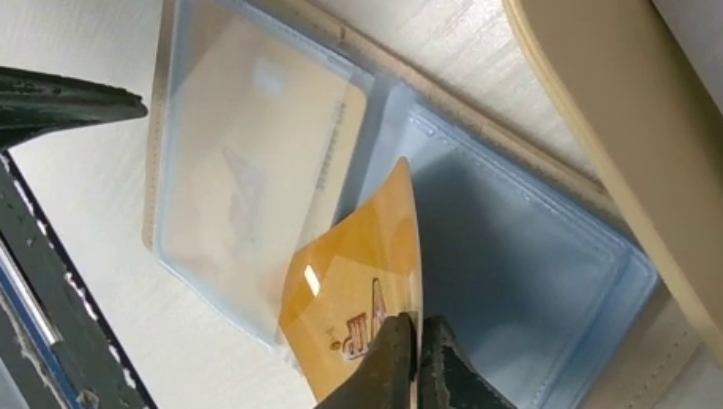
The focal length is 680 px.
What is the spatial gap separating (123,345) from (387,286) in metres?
0.176

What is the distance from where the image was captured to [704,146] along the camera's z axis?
0.102 m

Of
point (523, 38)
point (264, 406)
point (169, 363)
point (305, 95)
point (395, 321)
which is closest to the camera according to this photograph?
point (523, 38)

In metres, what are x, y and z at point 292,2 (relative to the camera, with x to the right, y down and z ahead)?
(-0.016, -0.048, 0.169)

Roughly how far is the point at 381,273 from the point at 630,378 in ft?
0.186

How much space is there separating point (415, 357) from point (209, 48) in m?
0.102

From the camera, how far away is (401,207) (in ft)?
0.450

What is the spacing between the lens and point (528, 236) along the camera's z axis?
138 mm

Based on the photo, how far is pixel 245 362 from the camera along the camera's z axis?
0.229 meters

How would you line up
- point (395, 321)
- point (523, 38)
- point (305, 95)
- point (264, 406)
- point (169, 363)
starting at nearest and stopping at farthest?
1. point (523, 38)
2. point (395, 321)
3. point (305, 95)
4. point (264, 406)
5. point (169, 363)

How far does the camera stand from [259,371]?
0.225m

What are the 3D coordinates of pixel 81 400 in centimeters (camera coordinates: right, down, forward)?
(-12.8, 9.1, 32.1)

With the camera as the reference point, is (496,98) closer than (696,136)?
No

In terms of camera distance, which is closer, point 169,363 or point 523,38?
point 523,38

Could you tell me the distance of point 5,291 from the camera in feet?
1.107

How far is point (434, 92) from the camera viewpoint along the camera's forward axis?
149mm

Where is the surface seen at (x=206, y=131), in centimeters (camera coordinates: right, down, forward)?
(-4.1, -1.9, 19.1)

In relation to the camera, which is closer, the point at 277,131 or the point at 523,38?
the point at 523,38

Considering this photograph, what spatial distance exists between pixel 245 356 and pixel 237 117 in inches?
3.42

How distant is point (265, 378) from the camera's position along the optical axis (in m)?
0.224

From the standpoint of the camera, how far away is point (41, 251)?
307mm

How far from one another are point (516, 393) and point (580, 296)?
0.031 meters

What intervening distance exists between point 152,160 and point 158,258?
34mm
